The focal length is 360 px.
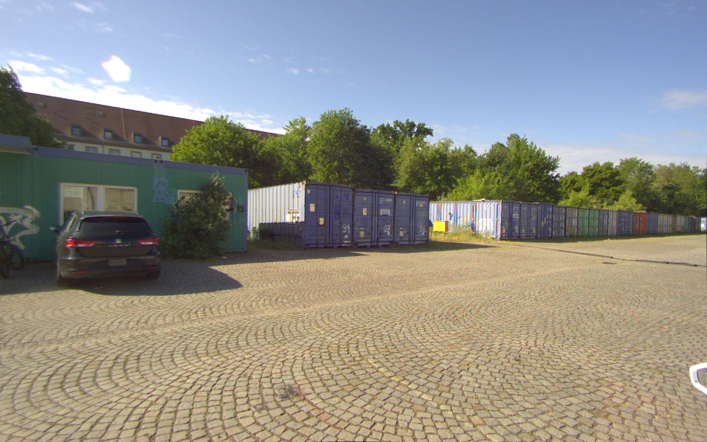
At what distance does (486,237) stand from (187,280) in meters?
19.4

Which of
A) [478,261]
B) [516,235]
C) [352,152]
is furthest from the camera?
[352,152]

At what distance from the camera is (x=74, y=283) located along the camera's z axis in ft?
21.9

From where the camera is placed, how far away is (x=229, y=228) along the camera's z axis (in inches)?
518

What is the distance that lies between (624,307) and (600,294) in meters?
0.88

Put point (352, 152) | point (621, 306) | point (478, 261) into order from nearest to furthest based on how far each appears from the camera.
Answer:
point (621, 306)
point (478, 261)
point (352, 152)

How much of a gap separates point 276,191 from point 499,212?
15022 mm

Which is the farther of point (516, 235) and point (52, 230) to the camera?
point (516, 235)

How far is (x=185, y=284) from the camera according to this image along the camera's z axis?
713 cm

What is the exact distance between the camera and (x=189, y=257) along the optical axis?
10614mm

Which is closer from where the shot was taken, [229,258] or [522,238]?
[229,258]

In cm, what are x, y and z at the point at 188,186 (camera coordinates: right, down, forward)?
(-567, -120, 1228)

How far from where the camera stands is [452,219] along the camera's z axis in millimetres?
26656

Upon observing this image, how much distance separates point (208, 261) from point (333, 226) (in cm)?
647

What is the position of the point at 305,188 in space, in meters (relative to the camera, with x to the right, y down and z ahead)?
(-2.08, -1.36, 14.71)

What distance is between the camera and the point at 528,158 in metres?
62.7

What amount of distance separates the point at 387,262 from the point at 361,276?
7.85 feet

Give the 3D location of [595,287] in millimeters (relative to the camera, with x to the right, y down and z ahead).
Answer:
(5236, 1340, 7940)

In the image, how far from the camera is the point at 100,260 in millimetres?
6614

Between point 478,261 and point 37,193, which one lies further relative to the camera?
point 478,261

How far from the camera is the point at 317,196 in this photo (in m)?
15.1

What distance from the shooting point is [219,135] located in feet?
98.4

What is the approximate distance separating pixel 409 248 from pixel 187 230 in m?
8.35
